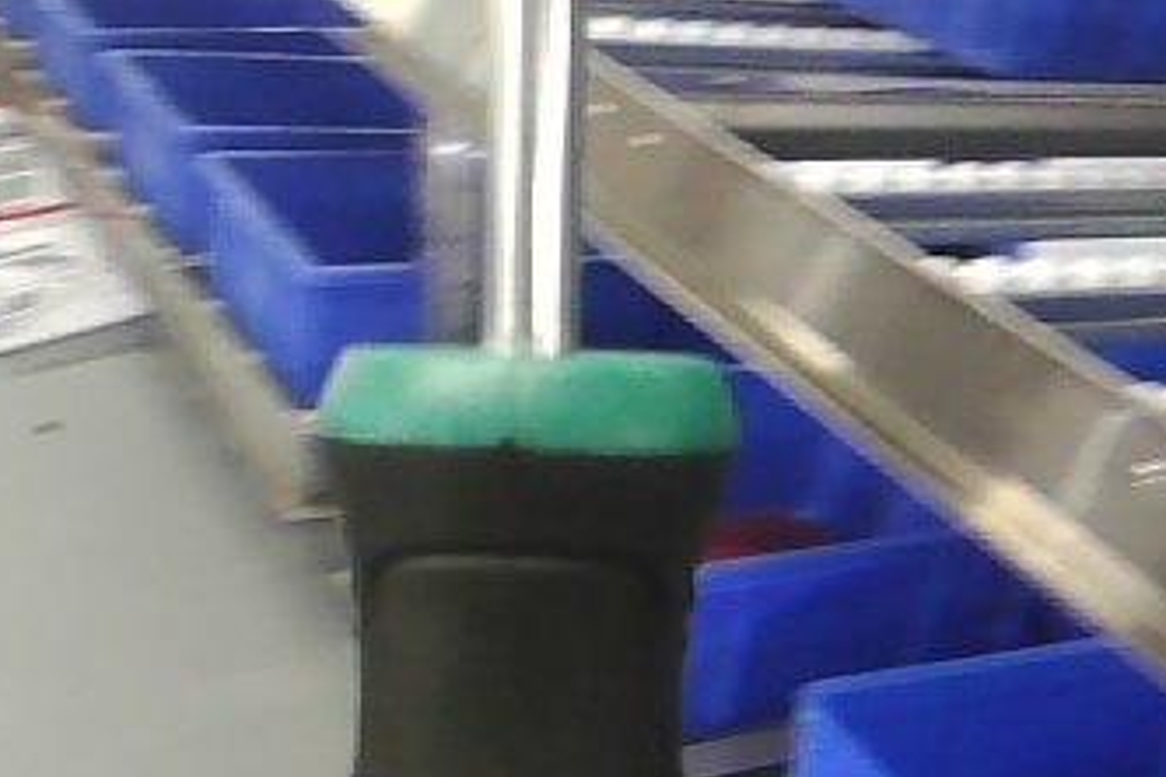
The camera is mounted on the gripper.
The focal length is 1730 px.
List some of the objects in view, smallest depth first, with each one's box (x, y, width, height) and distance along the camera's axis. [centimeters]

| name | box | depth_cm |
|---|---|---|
| blue plastic bin | [683, 368, 395, 367] | 138.3 |
| blue plastic bin | [203, 150, 501, 256] | 203.5 |
| blue plastic bin | [109, 52, 308, 200] | 235.0 |

